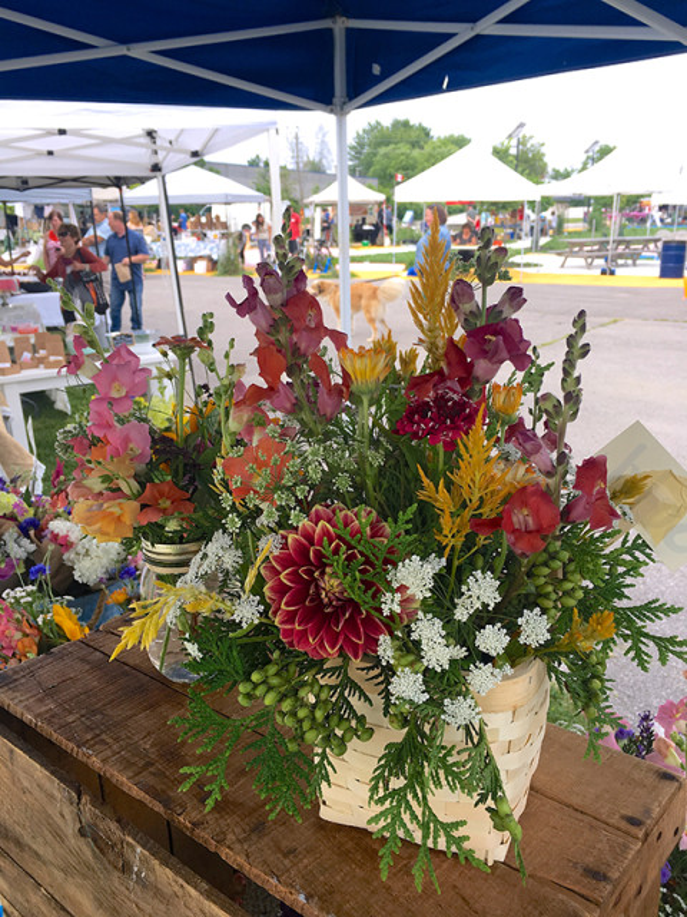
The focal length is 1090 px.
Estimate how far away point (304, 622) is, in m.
0.824
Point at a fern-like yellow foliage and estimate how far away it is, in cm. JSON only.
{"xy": [432, 300], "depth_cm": 87.8}
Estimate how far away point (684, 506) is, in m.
0.916
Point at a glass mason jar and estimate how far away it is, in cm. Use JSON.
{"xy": [149, 589], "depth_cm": 116.5}
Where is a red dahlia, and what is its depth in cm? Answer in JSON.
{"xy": [322, 591], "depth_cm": 83.2}
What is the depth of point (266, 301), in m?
0.877
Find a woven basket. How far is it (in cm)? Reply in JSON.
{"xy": [505, 742], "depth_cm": 88.5}
